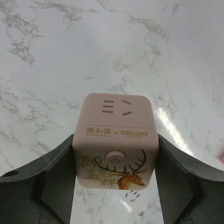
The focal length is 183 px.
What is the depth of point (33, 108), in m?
0.329
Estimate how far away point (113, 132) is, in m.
0.117
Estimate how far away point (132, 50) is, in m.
0.305
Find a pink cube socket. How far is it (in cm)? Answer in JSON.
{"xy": [117, 135], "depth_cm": 11.5}
